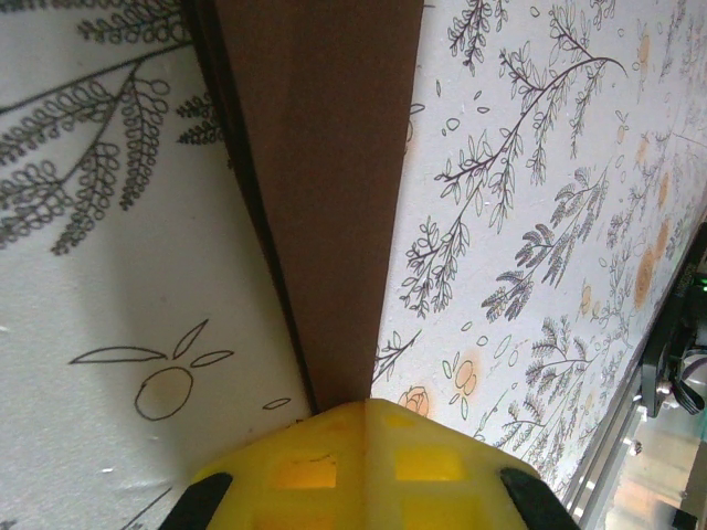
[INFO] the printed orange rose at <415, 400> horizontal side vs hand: right
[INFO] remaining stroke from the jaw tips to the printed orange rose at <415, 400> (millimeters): 15
